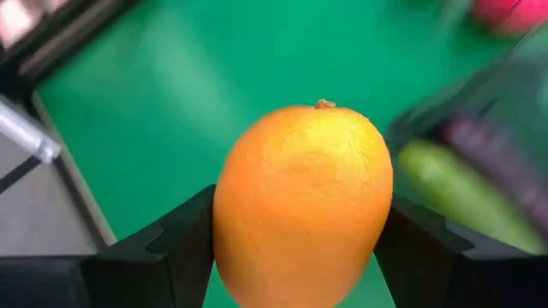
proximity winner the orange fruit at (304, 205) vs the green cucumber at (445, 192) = The orange fruit.
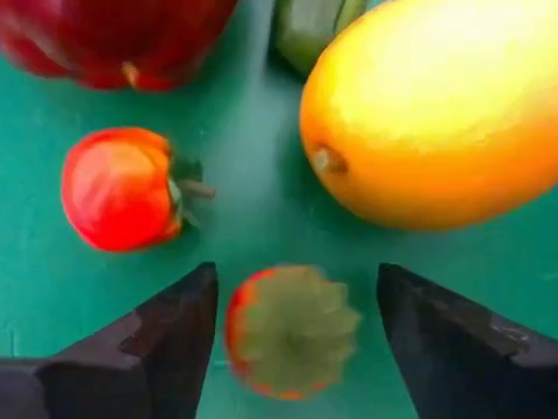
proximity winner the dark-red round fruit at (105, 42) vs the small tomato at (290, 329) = The dark-red round fruit.
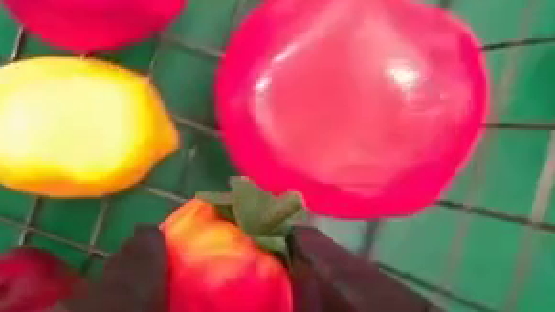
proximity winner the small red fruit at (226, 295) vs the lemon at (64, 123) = The small red fruit.
